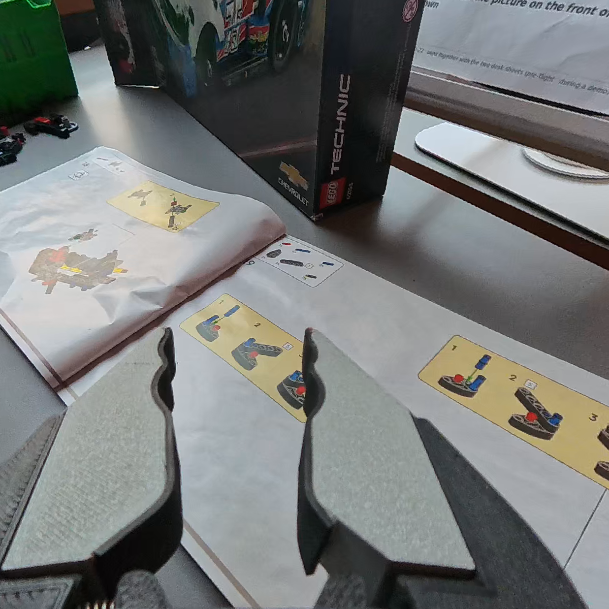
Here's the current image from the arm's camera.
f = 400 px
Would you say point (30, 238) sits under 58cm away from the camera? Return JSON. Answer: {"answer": true}
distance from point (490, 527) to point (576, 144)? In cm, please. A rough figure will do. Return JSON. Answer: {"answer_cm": 25}
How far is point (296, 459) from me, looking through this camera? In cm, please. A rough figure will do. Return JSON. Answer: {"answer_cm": 17}
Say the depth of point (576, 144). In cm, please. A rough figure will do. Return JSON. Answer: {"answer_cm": 26}
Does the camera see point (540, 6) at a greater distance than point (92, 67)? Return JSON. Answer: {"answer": false}
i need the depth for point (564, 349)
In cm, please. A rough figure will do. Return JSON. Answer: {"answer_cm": 24}
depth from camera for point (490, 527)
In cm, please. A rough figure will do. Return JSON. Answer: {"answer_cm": 7}
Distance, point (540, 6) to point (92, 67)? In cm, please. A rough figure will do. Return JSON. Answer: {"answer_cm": 61}
